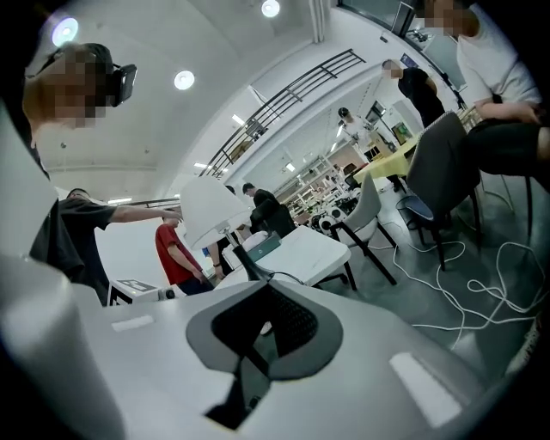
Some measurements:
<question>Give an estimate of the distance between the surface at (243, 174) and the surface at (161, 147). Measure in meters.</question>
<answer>3.42</answer>
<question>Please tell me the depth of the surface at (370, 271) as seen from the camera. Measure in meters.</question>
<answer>0.95</answer>
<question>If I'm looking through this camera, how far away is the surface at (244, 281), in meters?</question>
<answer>0.51</answer>
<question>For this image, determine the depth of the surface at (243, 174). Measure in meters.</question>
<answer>3.45</answer>
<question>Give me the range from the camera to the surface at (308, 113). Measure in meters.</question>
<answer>2.59</answer>
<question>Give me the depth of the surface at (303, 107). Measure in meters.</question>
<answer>2.53</answer>
